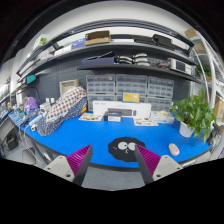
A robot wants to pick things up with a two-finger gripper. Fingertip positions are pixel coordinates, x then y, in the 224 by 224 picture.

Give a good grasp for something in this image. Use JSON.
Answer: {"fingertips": [[170, 154], [178, 154]]}

